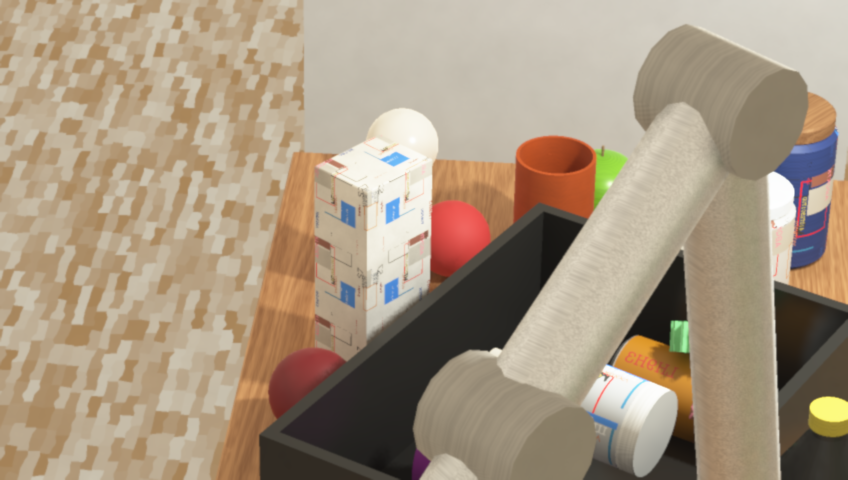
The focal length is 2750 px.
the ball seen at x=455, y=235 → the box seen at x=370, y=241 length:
0.7 feet
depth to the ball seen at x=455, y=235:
7.8 feet
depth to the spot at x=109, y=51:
14.9 feet
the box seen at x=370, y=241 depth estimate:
7.1 feet
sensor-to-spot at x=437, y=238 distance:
7.8 feet
